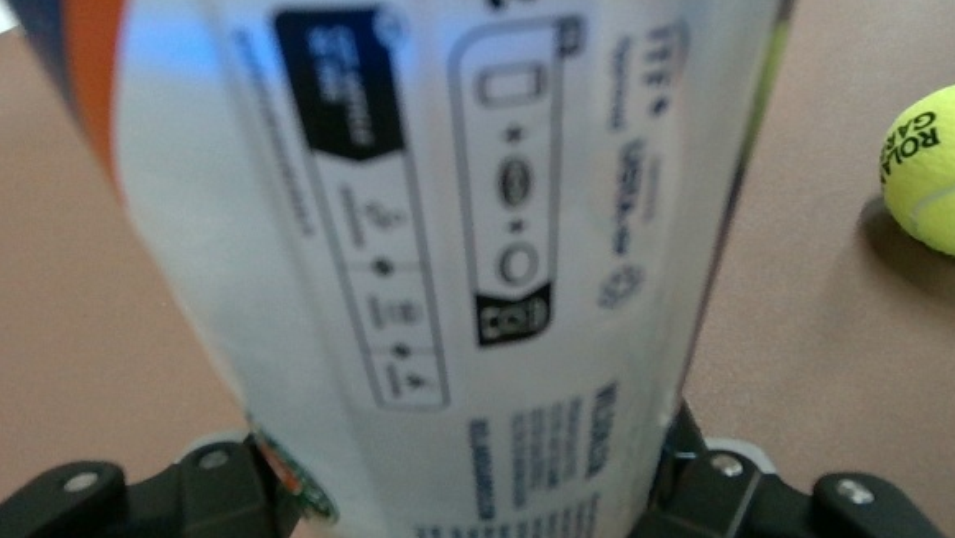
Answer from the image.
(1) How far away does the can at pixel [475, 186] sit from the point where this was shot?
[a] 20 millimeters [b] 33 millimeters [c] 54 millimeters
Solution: c
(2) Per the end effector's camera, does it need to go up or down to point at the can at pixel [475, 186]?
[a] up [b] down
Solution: a
